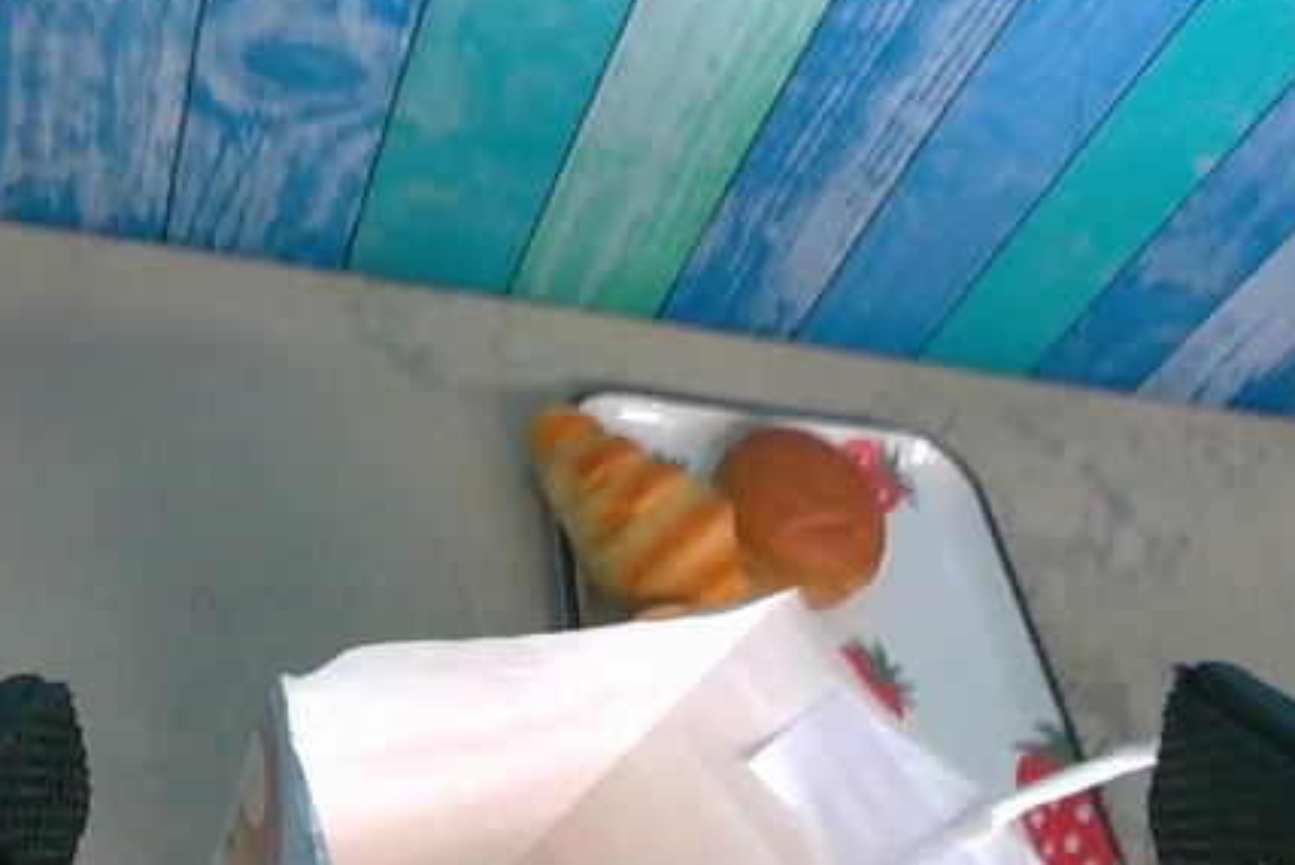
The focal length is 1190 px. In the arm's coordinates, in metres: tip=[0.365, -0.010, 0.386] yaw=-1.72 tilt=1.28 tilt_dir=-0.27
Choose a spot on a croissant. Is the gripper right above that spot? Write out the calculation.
Croissant: at (641, 514)
Where the gripper would land: below the image
Error right in the image ≈ 0.137 m
Error up in the image ≈ 0.269 m
Image right, in the arm's axes = (cos(yaw), sin(yaw)) = (cos(-1.72), sin(-1.72)) = (-0.149, -0.989)
Image up, in the arm's axes = (-sin(yaw), cos(yaw)) = (0.989, -0.149)
Move = error right * image right + error up * image up = 0.137 * (-0.149, -0.989) + 0.269 * (0.989, -0.149) = (0.246, -0.176) m
Target = tip + move = (0.365, -0.010) + (0.246, -0.176) = (0.611, -0.186) m
Length of the move = sqrt(0.246^2 + (-0.176)^2) = 0.302 m
Lined up (within 0.02 m)? 0.302 >= 0.02, so no
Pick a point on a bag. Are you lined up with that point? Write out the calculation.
Bag: at (638, 808)
Where the gripper would land: below the image
Error right in the image ≈ 0.092 m
Error up in the image ≈ 0.092 m
Image right, in the arm's axes = (cos(yaw), sin(yaw)) = (cos(-1.72), sin(-1.72)) = (-0.149, -0.989)
Image up, in the arm's axes = (-sin(yaw), cos(yaw)) = (0.989, -0.149)
Move = error right * image right + error up * image up = 0.092 * (-0.149, -0.989) + 0.092 * (0.989, -0.149) = (0.077, -0.105) m
Target = tip + move = (0.365, -0.010) + (0.077, -0.105) = (0.442, -0.115) m
Length of the move = sqrt(0.077^2 + (-0.105)^2) = 0.130 m
Lined up (within 0.02 m)? 0.130 >= 0.02, so no
